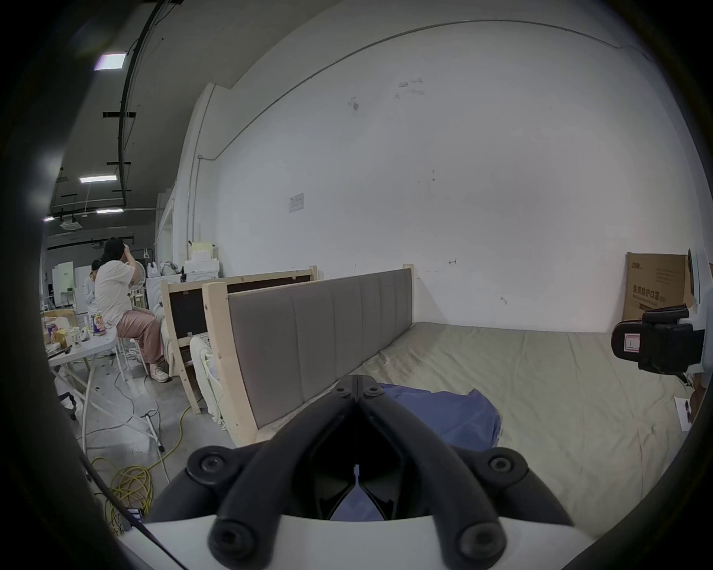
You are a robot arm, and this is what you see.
Between the point at (395, 196) and the point at (525, 225), the one closer to the camera is the point at (525, 225).
Between the point at (380, 141) and the point at (469, 191), the one closer to the camera is the point at (469, 191).
Between the point at (498, 313) and the point at (388, 118), the one closer to the camera is the point at (498, 313).
Looking through the camera, the point at (443, 284) is about 4.1 ft away.
Between the point at (525, 225) and the point at (395, 196), the distance is 2.8 ft.
